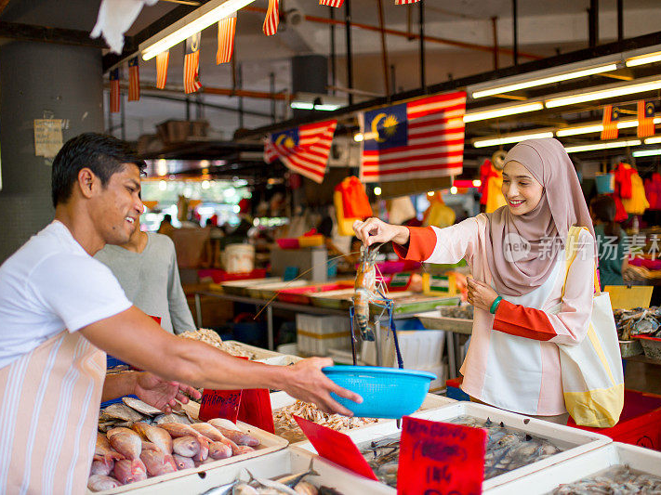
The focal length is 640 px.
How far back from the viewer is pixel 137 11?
7.05ft

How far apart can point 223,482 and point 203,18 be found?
8.50 feet

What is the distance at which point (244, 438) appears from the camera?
2161 millimetres

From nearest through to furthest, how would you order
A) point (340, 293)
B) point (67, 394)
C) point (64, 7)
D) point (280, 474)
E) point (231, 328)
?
1. point (67, 394)
2. point (280, 474)
3. point (64, 7)
4. point (340, 293)
5. point (231, 328)

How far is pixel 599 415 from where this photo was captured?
253cm

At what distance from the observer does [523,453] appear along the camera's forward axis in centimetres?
203

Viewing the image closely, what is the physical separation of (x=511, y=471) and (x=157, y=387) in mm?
1090

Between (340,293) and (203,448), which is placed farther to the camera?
(340,293)

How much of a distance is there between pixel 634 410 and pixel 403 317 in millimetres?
2156

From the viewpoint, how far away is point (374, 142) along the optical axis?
694 centimetres

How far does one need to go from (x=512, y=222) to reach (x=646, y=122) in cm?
383

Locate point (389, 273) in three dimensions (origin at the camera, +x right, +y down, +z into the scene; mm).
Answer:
(706, 314, 7715)

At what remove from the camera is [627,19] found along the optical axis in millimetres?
8341

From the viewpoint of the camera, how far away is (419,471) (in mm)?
1609

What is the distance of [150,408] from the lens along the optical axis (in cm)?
237

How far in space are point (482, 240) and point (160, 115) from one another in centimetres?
1355

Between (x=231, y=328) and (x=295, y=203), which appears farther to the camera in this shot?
(x=295, y=203)

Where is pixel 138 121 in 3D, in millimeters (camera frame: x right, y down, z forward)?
(-4716, -3099, 15756)

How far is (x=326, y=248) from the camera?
26.9 ft

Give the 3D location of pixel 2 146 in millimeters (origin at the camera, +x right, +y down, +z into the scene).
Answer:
(-2409, -744, 4730)

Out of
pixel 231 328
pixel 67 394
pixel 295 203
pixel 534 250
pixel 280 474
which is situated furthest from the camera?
pixel 295 203

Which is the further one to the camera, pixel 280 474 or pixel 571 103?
pixel 571 103

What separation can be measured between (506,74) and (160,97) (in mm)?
7811
